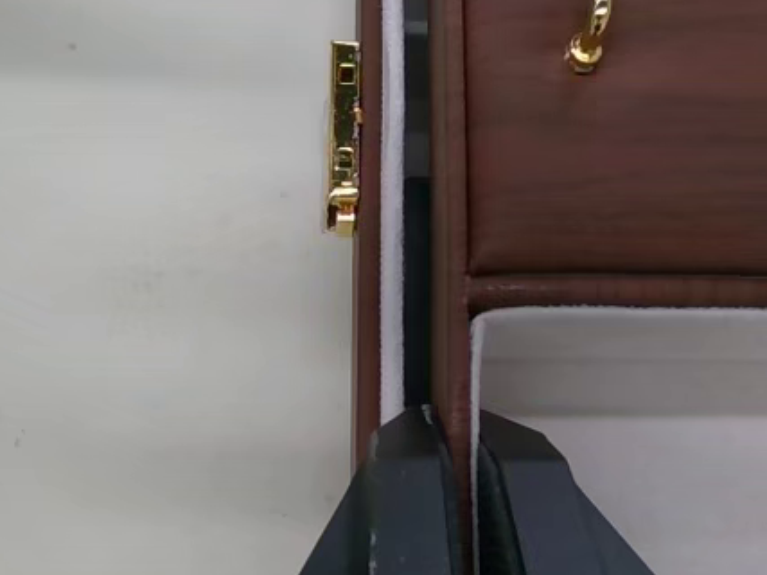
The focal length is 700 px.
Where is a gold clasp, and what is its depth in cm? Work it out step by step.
Location: (345, 51)
Edges: (341, 236), (348, 42)
Apparent size = sqrt((348 - 341)**2 + (236 - 42)**2) = 194 px
Actual size ~ 3.0 cm
Distance from the camera = focal length * actual size / apparent size = 700 * 3.0 / 194 = 10.8 cm
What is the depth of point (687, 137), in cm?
8.8
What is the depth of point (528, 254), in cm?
8.5
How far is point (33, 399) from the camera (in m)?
0.16
